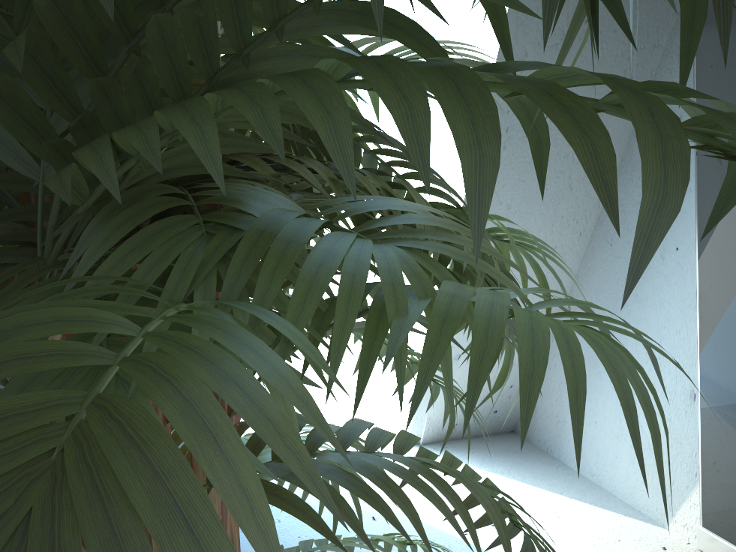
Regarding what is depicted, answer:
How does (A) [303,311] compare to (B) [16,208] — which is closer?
(A) [303,311]

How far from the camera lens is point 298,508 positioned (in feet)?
1.29

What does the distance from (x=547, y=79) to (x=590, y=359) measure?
1980 millimetres

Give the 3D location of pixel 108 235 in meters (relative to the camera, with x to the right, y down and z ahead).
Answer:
(-0.12, -0.02, 0.30)

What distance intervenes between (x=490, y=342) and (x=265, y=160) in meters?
0.30

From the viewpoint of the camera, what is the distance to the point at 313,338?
0.98 ft

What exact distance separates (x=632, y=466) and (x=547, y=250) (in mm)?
1488

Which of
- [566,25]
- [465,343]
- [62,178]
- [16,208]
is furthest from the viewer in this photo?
[465,343]

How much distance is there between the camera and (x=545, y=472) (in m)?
2.19

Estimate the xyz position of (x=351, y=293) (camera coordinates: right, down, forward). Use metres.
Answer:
(-0.01, 0.01, 0.28)

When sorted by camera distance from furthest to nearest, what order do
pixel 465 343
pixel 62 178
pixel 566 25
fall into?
pixel 465 343
pixel 566 25
pixel 62 178

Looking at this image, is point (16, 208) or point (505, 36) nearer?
point (505, 36)

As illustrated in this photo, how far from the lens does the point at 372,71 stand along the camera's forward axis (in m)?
0.19

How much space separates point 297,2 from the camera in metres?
0.31

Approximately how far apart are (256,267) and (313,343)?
0.15ft

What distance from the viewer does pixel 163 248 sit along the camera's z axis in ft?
0.98

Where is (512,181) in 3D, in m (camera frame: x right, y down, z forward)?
(0.39, -0.26, 1.81)

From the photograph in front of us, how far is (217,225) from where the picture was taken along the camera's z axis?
328 mm

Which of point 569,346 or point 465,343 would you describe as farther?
point 465,343

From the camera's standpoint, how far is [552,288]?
6.98 ft

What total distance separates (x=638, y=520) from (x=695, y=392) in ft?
1.42

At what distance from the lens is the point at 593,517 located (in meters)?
1.84

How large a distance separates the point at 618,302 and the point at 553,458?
2.28 feet
